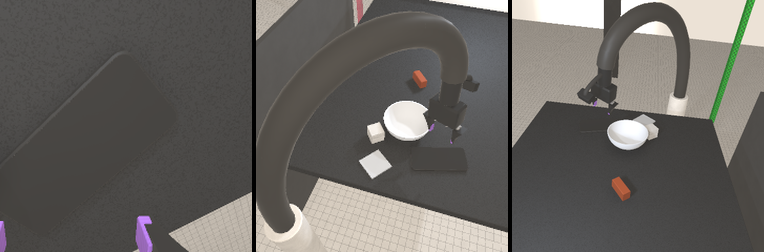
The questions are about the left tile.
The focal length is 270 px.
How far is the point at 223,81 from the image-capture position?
0.23m

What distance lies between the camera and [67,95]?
188mm

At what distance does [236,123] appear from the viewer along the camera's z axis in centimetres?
25.0

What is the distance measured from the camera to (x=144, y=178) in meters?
0.24

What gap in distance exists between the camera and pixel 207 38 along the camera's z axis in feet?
0.68

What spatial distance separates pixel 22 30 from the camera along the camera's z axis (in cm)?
16.1

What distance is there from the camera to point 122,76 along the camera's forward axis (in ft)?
0.62

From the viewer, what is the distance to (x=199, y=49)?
0.685 feet
